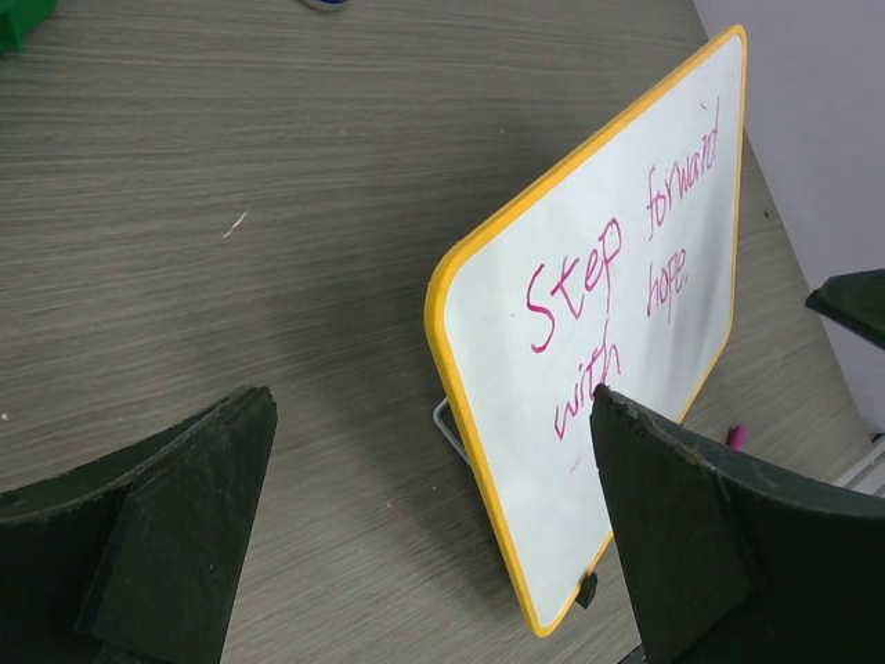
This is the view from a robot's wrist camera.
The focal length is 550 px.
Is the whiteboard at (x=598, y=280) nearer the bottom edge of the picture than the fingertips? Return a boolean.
False
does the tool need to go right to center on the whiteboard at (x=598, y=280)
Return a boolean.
True
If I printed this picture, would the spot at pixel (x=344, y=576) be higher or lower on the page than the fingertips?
Lower
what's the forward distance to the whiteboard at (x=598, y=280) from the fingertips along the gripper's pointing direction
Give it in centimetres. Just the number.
12.1
